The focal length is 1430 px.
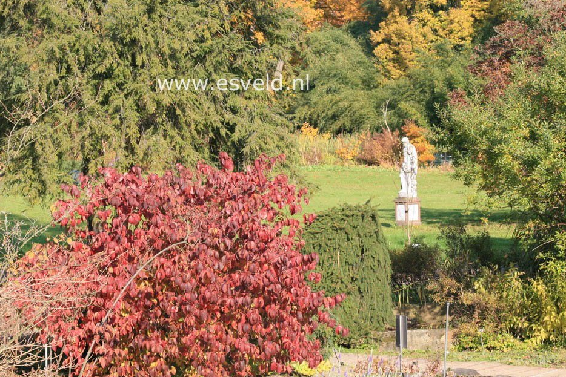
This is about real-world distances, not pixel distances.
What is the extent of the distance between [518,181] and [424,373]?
11.7 feet

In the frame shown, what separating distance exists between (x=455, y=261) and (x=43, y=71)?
9.17 metres

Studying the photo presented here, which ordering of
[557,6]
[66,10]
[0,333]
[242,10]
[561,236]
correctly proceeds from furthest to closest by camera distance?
[557,6], [242,10], [66,10], [561,236], [0,333]

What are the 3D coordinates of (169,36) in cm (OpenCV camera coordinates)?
(-205, -276, 2601)

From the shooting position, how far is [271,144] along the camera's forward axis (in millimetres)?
29045

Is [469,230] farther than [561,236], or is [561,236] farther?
[469,230]

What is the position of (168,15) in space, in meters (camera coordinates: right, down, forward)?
(-2.07, -3.13, 25.89)

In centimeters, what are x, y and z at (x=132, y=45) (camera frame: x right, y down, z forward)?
(-267, -253, 2534)

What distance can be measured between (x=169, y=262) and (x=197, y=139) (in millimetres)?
18159

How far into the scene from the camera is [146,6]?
25.5 metres

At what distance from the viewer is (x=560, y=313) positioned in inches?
585

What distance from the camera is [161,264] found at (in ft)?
33.1

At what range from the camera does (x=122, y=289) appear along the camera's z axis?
988 centimetres

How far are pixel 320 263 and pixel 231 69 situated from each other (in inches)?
594

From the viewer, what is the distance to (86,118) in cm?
2462

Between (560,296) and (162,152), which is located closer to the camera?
(560,296)

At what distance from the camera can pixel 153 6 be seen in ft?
84.6

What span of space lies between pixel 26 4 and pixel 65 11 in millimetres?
1383

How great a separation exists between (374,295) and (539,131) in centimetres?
262

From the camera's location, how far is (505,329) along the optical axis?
622 inches

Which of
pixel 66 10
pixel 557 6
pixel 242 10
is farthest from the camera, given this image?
pixel 557 6

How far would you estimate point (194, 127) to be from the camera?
28205 mm

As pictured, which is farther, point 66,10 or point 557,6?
point 557,6
